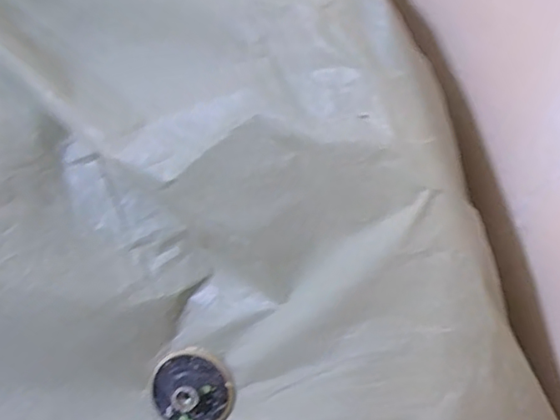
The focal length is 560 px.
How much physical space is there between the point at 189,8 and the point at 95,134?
15.1 cm

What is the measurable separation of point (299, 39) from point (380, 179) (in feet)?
0.456

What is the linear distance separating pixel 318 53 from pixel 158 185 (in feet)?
0.606

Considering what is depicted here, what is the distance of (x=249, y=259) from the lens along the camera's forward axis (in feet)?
1.802

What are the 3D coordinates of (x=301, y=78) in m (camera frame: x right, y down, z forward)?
(0.019, -0.111, 0.482)

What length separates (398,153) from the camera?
1.527ft

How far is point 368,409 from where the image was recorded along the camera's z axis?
1.786ft

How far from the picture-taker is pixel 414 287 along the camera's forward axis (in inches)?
19.49

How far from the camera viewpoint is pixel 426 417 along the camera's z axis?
522 millimetres

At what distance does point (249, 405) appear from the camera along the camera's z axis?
597 millimetres

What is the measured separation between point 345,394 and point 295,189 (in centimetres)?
21.3

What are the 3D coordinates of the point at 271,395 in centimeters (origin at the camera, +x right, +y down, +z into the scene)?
(-0.9, 19.6, 58.1)

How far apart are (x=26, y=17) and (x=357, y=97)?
14.42 inches

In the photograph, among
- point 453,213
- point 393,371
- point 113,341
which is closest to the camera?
point 453,213

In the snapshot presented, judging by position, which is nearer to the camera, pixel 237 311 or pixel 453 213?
pixel 453 213

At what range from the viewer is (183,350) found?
60.3 cm

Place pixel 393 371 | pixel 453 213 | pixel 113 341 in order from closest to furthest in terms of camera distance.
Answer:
1. pixel 453 213
2. pixel 393 371
3. pixel 113 341

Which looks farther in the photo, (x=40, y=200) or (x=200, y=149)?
(x=40, y=200)

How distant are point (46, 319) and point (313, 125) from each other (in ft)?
1.080

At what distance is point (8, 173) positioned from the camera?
54.1 cm

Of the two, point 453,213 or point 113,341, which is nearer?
point 453,213

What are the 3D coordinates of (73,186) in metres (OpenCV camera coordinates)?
(-0.208, -0.023, 0.567)

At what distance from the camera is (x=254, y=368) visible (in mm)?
594
